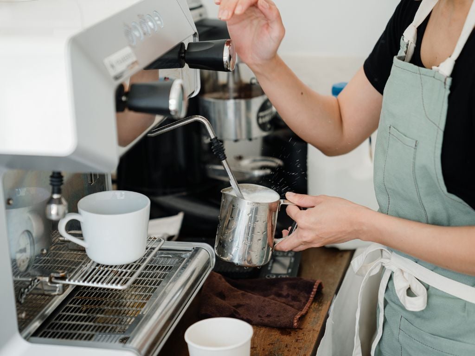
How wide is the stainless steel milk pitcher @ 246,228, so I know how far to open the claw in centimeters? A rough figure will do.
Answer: For the stainless steel milk pitcher @ 246,228, the width is 12cm.
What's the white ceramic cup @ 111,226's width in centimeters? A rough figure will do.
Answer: The width of the white ceramic cup @ 111,226 is 12cm.
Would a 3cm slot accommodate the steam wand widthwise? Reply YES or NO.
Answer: YES
